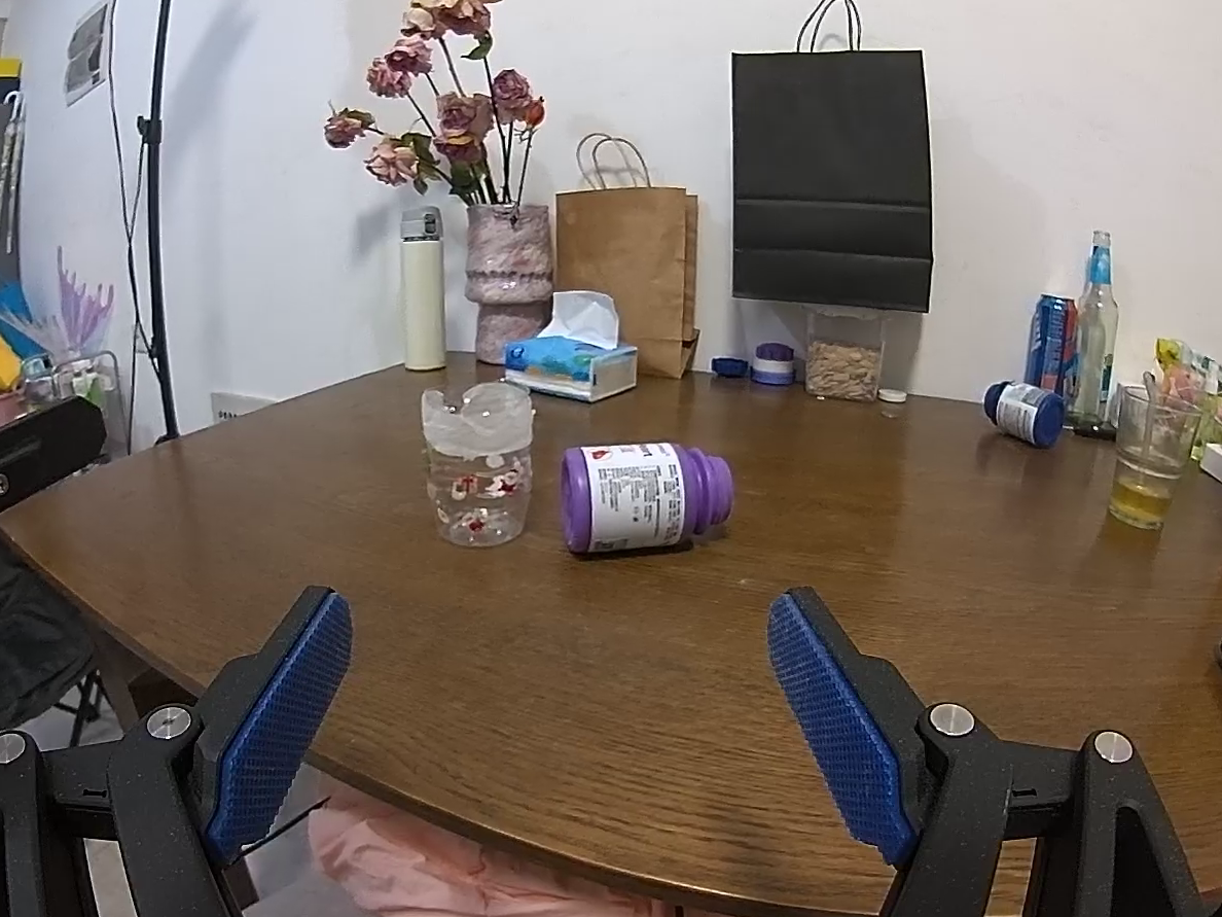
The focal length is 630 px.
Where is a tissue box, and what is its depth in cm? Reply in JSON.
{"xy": [567, 367], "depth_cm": 72.8}
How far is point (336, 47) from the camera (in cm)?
103.8
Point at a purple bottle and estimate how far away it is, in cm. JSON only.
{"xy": [623, 498], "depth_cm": 35.2}
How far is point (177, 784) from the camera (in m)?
0.060
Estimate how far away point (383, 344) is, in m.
1.165
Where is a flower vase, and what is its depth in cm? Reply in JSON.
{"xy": [509, 238], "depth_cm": 87.3}
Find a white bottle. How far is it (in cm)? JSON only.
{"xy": [424, 223], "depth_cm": 84.2}
